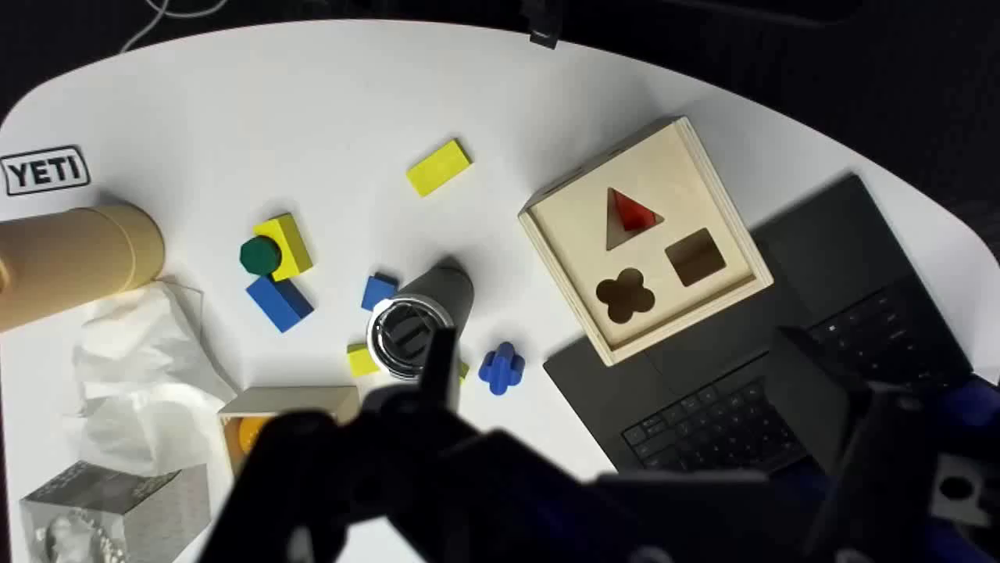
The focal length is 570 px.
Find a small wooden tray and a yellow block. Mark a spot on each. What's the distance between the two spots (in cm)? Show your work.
Small wooden tray: pixel (672, 270), depth ≈ 45.0 cm
Yellow block: pixel (279, 229), depth ≈ 57.7 cm
Offset across the image ≈ 36.1 cm
Depth offset = 57.7 - 45.0 = 12.7 cm
Total distance = sqrt(offset across the image^2 + depth offset^2) = sqrt(36.1^2 + 12.7^2) = 38.3 cm
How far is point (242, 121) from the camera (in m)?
0.576
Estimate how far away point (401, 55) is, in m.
0.541
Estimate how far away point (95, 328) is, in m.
0.592
